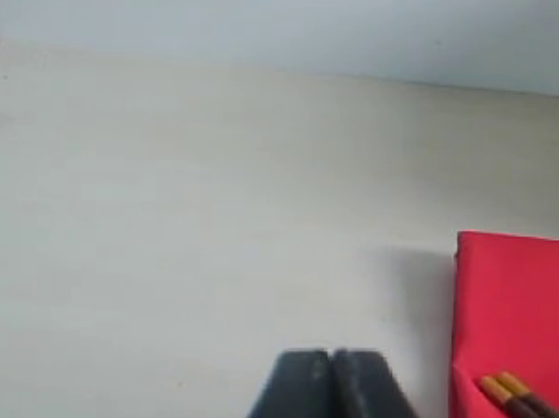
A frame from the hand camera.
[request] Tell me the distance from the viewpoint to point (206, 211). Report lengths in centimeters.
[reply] That's 52.0 cm.
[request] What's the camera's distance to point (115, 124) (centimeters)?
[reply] About 61.3 cm.
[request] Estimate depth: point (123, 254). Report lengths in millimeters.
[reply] I'd estimate 484 mm.
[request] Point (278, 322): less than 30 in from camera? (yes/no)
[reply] yes
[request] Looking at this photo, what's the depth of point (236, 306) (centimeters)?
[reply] The depth is 44.7 cm.
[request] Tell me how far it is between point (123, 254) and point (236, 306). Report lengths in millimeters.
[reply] I get 75 mm.
